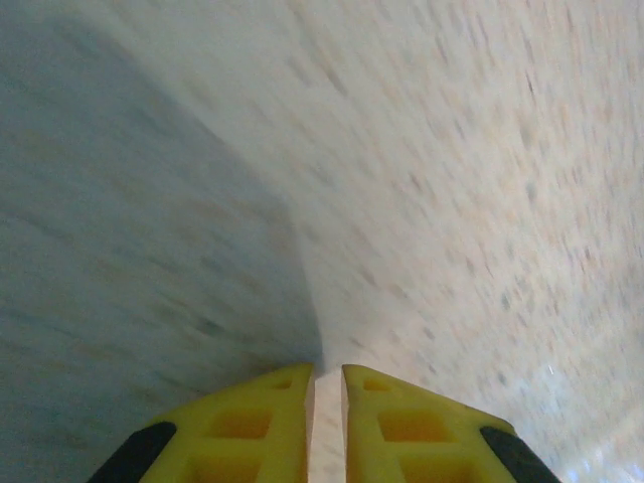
**Which is closer: the spot at pixel 470,119, the spot at pixel 144,231? Reply in plain English.**
The closer one is the spot at pixel 144,231.

**In this picture, how far from the camera is the spot at pixel 517,106? In centimetres, please. Reply in plain English.**
10.7 centimeters or so.

**What's the camera's distance to the spot at pixel 398,291? In centimetres, please. Reply in plain English.**
The spot at pixel 398,291 sits about 10.3 centimeters away.

**camera to the spot at pixel 287,317 distance pls
In centimetres, please. Reply in plain English.**
Maybe 8.7 centimeters.

**If I'm looking through this camera, how far away is the spot at pixel 127,285? In centimetres, please. Reply in plain English.**
Its depth is about 6.9 centimeters.

**In the actual world, the spot at pixel 470,119 is how far from the spot at pixel 398,291? In centimetres, please. Reply in plain English.**
The distance is about 4.8 centimeters.

**Measure the spot at pixel 127,285 to the spot at pixel 106,325, straight line. In centimetres, please. Reply in plain English.**
Best guess: 0.8 centimeters.

**Compute the depth of the spot at pixel 106,325 in camera coordinates. In centimetres, please. Reply in plain English.**
Somewhere near 6.8 centimeters.

